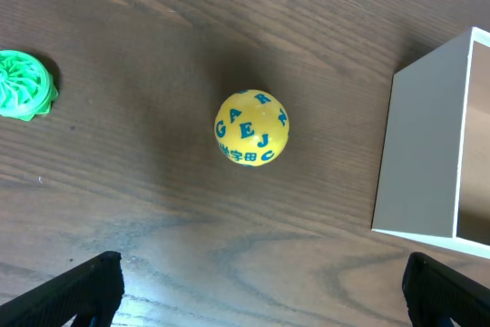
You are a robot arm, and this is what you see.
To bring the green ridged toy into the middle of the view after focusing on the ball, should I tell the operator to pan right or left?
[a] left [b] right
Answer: [a] left
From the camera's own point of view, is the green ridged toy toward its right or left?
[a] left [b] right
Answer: [a] left
